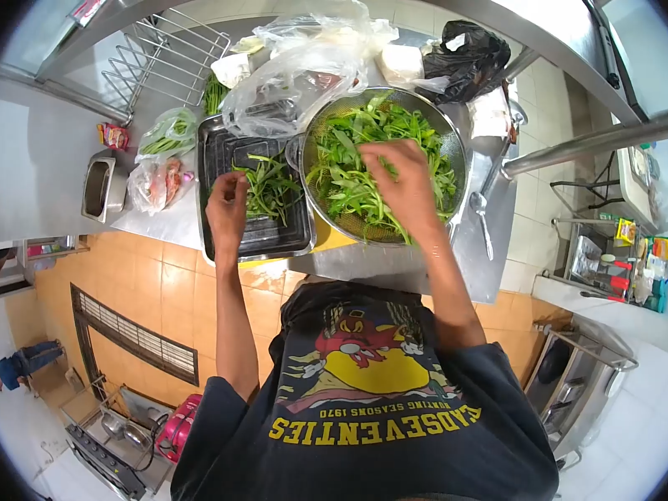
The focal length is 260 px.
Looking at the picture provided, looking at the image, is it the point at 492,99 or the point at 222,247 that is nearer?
the point at 222,247

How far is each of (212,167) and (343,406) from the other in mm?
532

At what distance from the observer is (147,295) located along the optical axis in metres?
1.52

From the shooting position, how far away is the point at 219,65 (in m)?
0.46

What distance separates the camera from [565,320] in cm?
133.9

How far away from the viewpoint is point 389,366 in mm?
300

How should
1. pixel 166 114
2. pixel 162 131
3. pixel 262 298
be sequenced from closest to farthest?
1. pixel 162 131
2. pixel 166 114
3. pixel 262 298

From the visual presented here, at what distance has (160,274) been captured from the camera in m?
1.47

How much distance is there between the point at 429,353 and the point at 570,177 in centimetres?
212.4

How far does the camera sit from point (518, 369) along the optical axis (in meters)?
1.43

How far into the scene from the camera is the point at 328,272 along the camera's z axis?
0.55 meters

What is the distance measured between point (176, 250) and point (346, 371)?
1.67 meters

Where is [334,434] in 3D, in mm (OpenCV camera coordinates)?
(-1, 172, 195)

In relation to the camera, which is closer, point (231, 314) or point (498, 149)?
point (231, 314)

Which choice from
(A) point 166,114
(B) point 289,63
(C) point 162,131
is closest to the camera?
(B) point 289,63

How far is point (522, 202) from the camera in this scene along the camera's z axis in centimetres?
137.6

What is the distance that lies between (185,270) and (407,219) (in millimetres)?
1654

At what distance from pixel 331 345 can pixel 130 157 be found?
0.75 meters

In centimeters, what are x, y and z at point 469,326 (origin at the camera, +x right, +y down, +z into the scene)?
(19.6, 11.0, 32.2)

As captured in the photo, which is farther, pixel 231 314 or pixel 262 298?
pixel 262 298

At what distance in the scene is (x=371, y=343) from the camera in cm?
35.4

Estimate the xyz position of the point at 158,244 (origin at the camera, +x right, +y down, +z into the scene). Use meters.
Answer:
(-1.210, -0.037, 1.472)

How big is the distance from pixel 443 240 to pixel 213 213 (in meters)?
0.34
